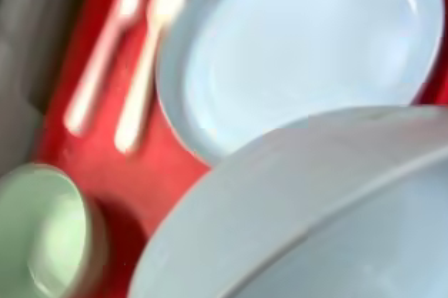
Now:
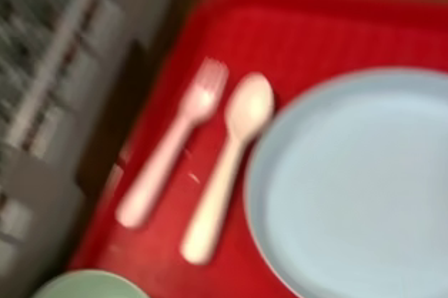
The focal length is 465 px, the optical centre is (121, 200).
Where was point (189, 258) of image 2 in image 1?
[120, 148]
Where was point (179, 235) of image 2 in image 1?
[113, 130]
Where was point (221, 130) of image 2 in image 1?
[144, 26]
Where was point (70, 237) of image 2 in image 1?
[33, 152]
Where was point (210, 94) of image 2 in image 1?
out of view
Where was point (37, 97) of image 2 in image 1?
out of view
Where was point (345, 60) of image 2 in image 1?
out of view
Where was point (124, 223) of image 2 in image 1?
[69, 129]
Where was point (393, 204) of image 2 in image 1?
[292, 60]
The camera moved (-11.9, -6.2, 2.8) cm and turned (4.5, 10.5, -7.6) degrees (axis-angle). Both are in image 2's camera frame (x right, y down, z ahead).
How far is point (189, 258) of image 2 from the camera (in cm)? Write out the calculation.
In image 1: (120, 148)
Lens distortion: small
Corrected for the turn = (120, 148) rotated by (-4.5, -10.5, 7.6) degrees = (39, 179)
Parallax in x = 39 - 189 = -150 px
Pixels from centre = 39 - 121 = -82 px
Depth = (focal length × move right - pixels from centre × move ahead) / parallax = (465 × (-11.9) - (-82) × 2.8) / (-150) = (-5533.5 - (-229.6)) / (-150) = -5303.9 / (-150) = 35.4 cm
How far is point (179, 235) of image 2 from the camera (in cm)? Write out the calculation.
In image 1: (113, 130)
Lens distortion: small
Corrected for the turn = (113, 130) rotated by (-4.5, -10.5, 7.6) degrees = (34, 160)
Parallax in x = 34 - 179 = -145 px
Pixels from centre = 34 - 121 = -87 px
Depth = (focal length × move right - pixels from centre × move ahead) / parallax = (465 × (-11.9) - (-87) × 2.8) / (-145) = (-5533.5 - (-243.6)) / (-145) = -5289.9 / (-145) = 36.5 cm
